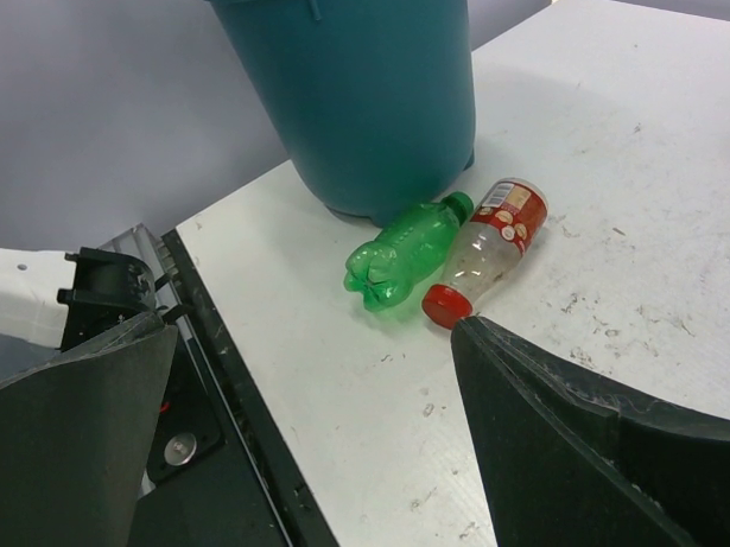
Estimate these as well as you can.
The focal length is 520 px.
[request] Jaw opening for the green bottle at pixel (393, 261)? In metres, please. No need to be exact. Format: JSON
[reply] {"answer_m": 0.06}
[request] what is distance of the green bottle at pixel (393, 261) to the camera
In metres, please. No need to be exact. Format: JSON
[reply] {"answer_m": 0.44}
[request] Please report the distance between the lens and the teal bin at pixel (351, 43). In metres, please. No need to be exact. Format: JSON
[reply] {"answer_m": 0.40}
